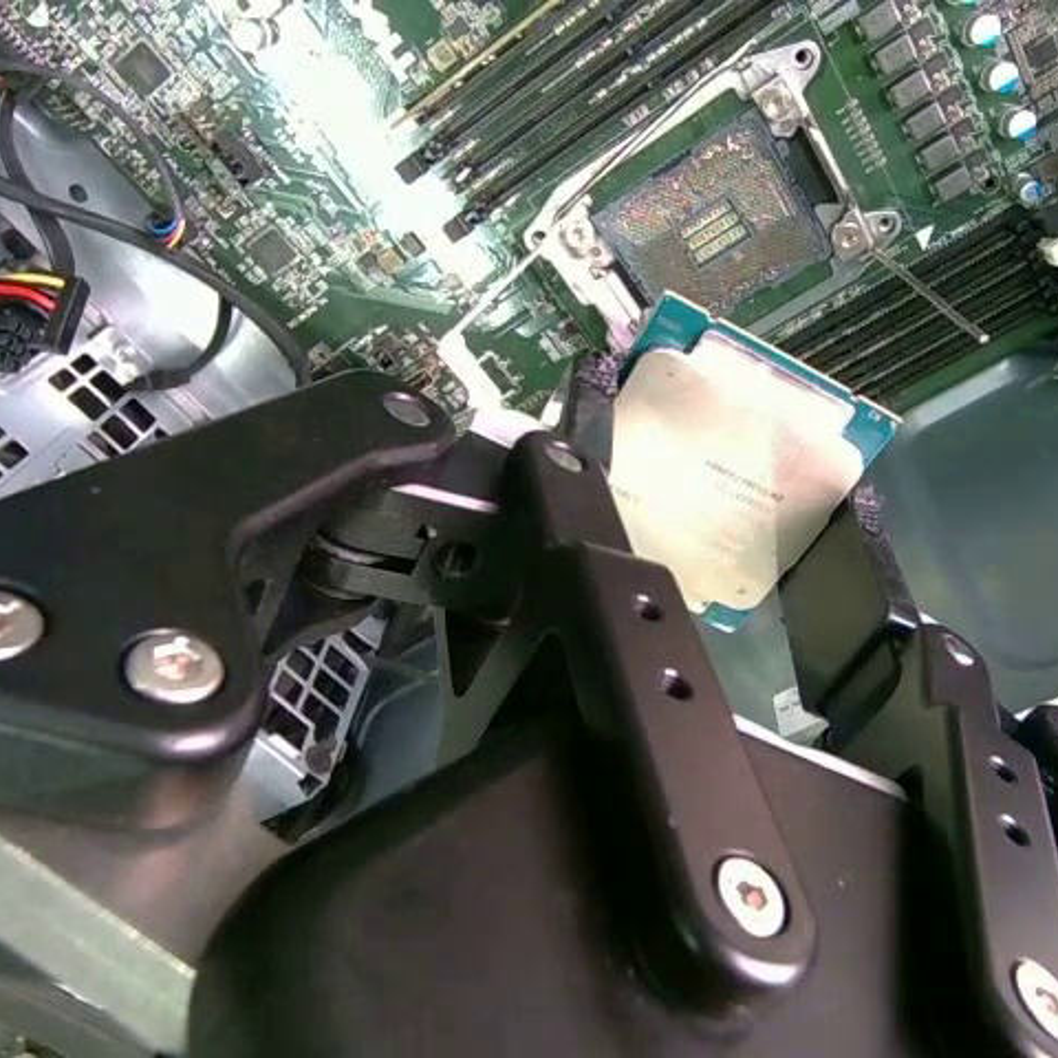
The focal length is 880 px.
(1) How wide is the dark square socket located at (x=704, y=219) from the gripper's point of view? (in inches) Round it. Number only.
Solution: 2
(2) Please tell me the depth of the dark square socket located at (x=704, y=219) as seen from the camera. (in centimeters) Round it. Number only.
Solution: 27
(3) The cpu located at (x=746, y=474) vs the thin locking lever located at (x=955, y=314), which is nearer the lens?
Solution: cpu
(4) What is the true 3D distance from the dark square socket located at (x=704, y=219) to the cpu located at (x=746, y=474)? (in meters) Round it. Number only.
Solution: 0.15
